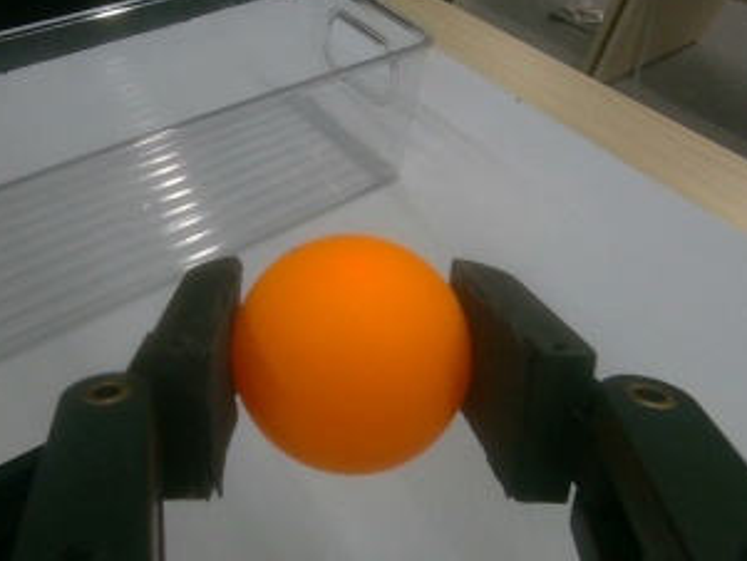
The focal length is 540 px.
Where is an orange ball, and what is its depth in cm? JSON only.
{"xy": [351, 338], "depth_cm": 6.7}
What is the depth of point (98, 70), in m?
0.247
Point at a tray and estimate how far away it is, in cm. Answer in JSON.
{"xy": [100, 100], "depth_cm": 25.8}
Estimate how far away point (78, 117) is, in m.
0.258
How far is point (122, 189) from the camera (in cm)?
18.6
